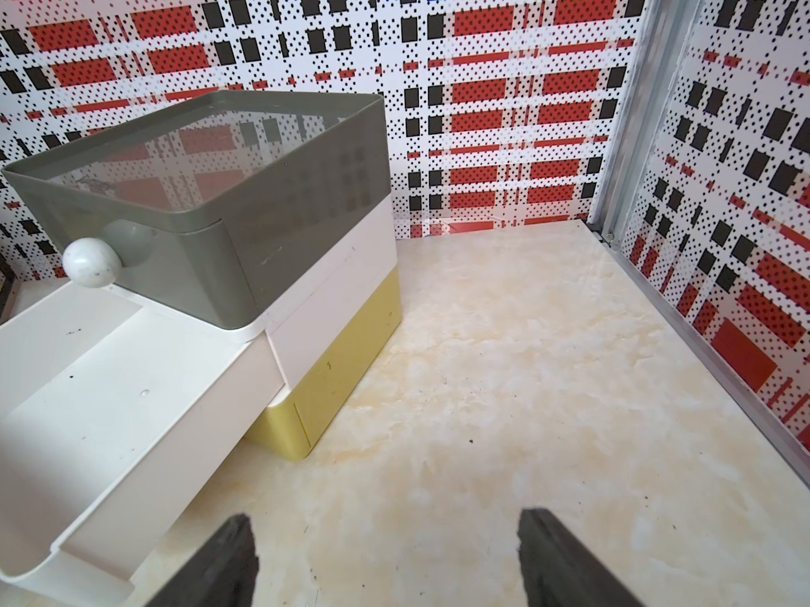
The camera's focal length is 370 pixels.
Prompt: Q: in the gripper's own frame, how should the end effector translate to align with the white knob located at column 89, row 258 in centimeters?
Response: left 17.6 / up 2.4

